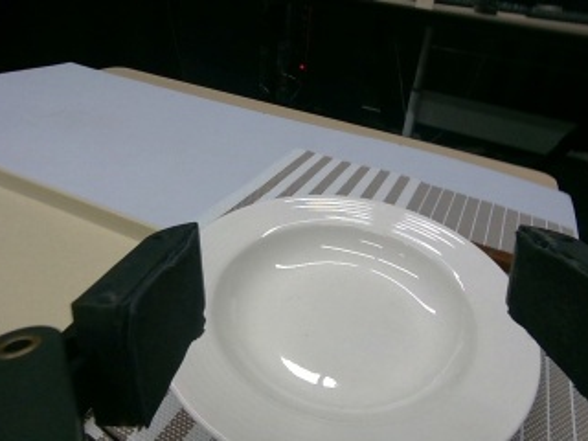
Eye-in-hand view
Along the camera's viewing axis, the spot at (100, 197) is thirty-seven centimetres out.
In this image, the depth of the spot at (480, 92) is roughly one hundred sixty-two centimetres.
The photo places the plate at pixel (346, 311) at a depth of twenty-five centimetres.
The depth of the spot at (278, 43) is one hundred ninety centimetres.
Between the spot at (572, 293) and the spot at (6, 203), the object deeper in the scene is the spot at (6, 203).
